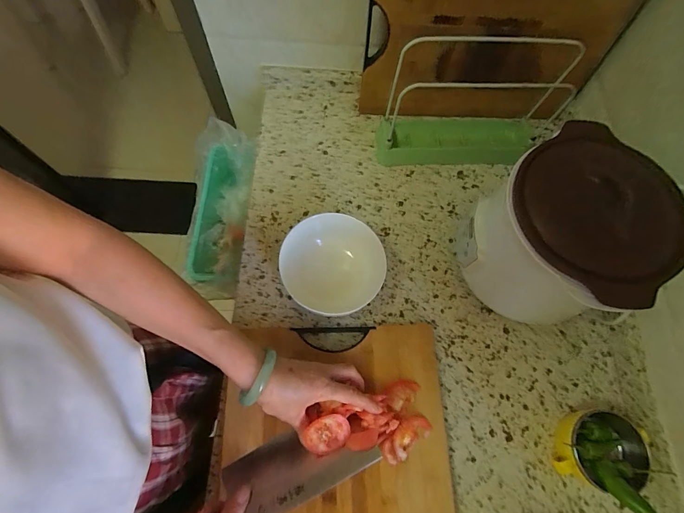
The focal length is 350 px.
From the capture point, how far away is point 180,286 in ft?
1.178

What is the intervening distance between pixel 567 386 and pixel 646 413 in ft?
0.310

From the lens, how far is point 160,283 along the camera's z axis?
344 mm

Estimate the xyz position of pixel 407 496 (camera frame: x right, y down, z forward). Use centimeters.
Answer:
(8.2, 30.0, 43.5)

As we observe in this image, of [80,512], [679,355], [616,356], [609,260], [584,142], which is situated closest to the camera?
[80,512]

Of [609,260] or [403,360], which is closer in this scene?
[609,260]

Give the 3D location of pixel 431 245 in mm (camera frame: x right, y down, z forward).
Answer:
(151, -18, 586)

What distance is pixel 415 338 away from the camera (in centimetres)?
50.4

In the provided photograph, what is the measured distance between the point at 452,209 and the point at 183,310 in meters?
0.462

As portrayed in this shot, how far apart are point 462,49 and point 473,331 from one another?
44.2 centimetres

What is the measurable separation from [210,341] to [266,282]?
19.6 cm

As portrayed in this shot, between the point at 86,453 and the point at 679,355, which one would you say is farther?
the point at 679,355

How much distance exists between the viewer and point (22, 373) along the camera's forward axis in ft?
0.654

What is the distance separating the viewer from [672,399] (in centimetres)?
46.4

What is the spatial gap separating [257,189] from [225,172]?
133mm

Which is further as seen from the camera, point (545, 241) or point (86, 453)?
point (545, 241)

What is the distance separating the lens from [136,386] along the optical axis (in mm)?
318

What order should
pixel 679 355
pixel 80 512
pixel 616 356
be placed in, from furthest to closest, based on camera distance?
pixel 616 356 → pixel 679 355 → pixel 80 512

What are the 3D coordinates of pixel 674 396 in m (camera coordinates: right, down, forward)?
(0.443, 0.186, 0.464)

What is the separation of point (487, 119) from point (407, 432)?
0.576 metres

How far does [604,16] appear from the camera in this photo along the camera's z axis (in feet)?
1.720

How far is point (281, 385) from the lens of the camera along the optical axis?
378 millimetres

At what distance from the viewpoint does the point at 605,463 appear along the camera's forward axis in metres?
0.433
